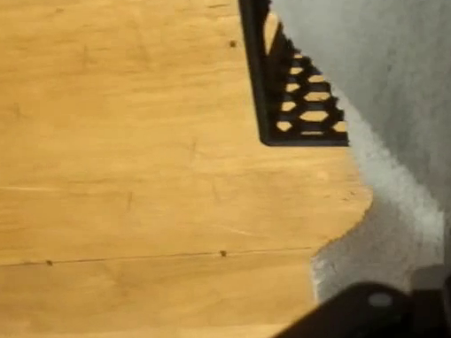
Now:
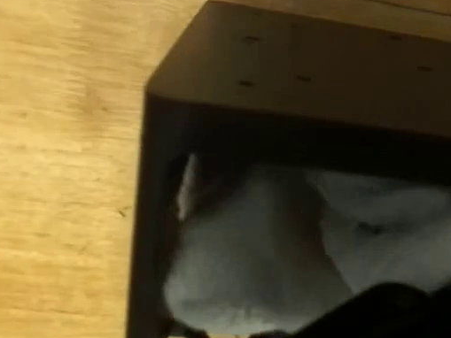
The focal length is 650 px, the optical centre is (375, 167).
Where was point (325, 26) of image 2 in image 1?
out of view
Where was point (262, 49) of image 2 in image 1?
out of view
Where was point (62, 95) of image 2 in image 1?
out of view
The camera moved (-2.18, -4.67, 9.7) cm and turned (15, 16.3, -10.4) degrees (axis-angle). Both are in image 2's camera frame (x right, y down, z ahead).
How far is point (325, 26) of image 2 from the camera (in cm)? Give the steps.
Match in image 1: out of view, so can't triangulate
Estimated depth ~ 23.3 cm
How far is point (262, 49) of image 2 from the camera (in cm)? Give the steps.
Match in image 1: out of view, so can't triangulate
Estimated depth ~ 17.3 cm
